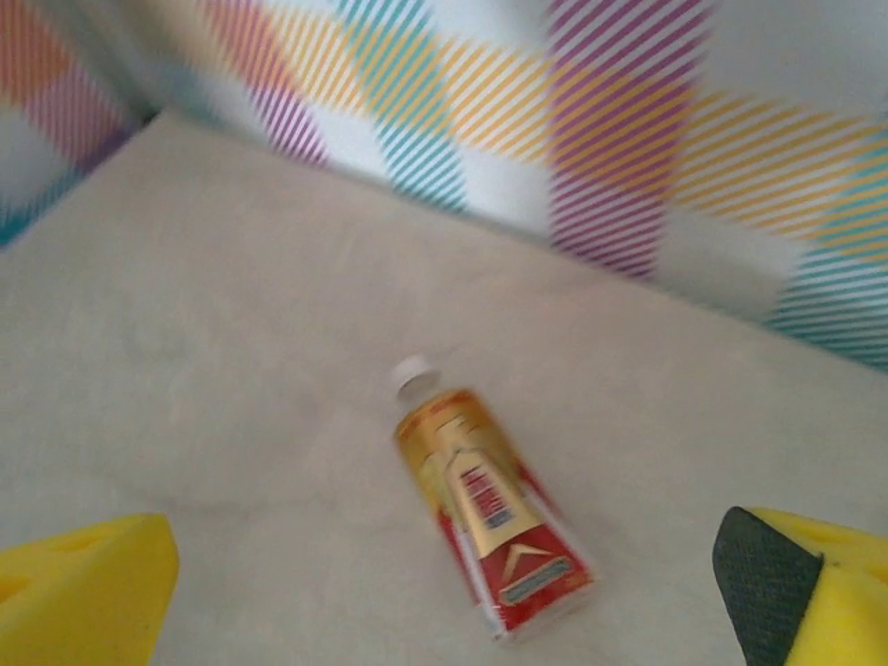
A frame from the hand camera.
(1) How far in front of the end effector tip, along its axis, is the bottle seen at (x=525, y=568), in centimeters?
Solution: 12.8 cm.
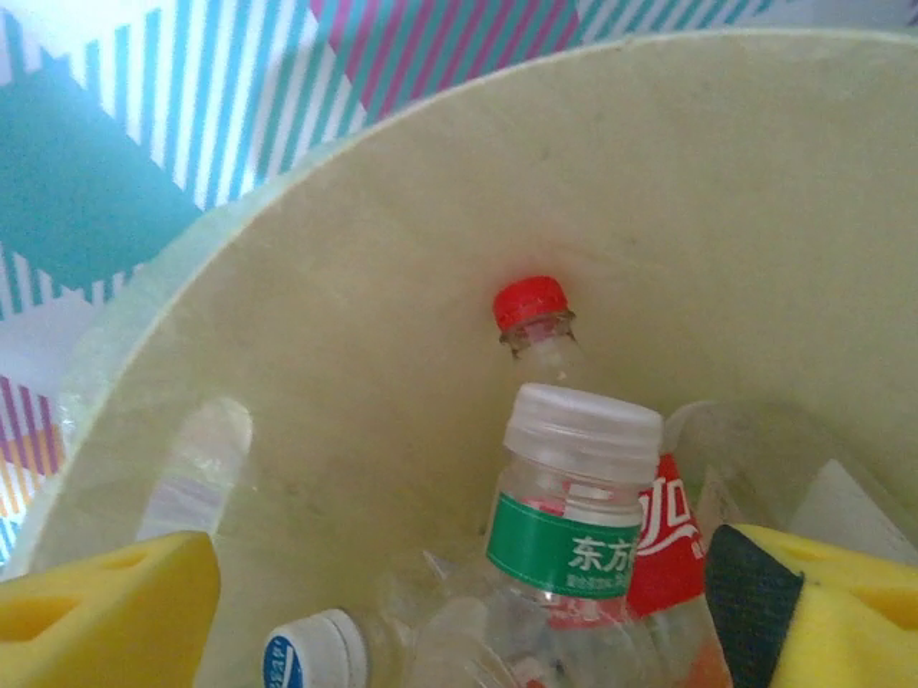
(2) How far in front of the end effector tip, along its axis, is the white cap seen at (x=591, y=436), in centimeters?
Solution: 5.6 cm.
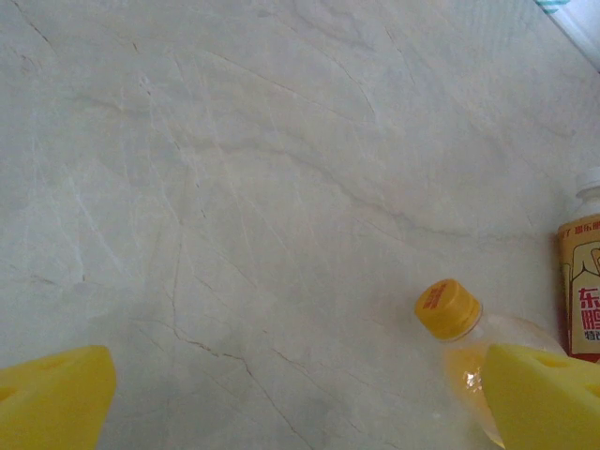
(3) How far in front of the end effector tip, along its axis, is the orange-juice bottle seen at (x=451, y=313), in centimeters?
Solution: 8.4 cm.
